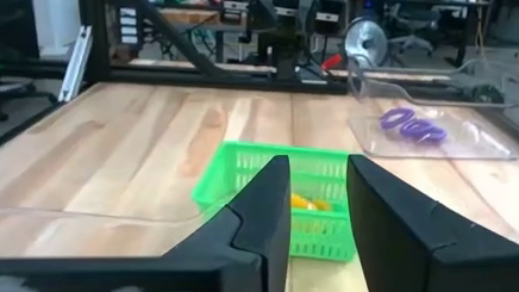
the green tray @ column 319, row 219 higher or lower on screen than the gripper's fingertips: lower
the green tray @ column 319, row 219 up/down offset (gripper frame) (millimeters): down by 133
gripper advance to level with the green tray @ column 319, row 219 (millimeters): 160
